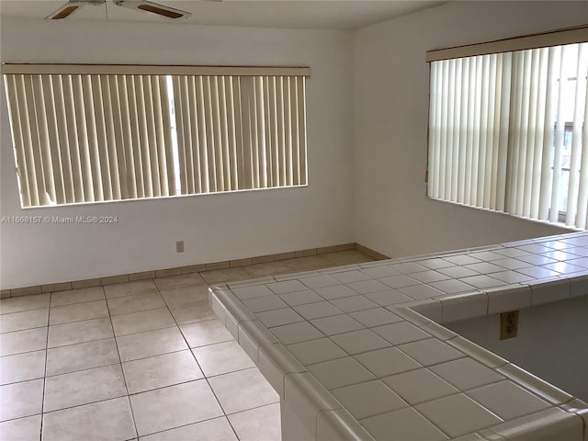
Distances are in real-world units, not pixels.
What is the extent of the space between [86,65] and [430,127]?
3.05 m

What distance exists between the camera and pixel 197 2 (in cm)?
377

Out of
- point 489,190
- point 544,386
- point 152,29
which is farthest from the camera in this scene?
point 152,29

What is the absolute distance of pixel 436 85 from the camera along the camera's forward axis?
4.36 metres

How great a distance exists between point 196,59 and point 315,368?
4.32 meters

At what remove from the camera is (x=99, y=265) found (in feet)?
15.9

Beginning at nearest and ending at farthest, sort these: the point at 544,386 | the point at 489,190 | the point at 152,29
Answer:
the point at 544,386
the point at 489,190
the point at 152,29

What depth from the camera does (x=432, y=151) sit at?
4508mm

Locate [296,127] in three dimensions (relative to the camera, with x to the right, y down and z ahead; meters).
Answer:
(0.02, -0.99, 5.42)

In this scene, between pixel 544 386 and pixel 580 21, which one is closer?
pixel 544 386

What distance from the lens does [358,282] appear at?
164 cm

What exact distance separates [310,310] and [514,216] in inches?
107

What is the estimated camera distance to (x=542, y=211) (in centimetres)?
343

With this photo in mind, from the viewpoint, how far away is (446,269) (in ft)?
5.64

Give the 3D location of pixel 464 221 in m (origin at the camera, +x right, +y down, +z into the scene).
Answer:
(1.39, 0.01, 4.19)

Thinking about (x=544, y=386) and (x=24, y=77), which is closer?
(x=544, y=386)

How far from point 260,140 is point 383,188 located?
136 cm

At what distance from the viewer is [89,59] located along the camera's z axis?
450cm

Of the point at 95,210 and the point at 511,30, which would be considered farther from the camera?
the point at 95,210

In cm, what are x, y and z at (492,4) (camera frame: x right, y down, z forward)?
(143, -155, 368)

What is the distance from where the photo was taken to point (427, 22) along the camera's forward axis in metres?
4.34

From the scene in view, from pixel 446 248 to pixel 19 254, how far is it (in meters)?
3.77

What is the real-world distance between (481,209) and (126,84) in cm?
328
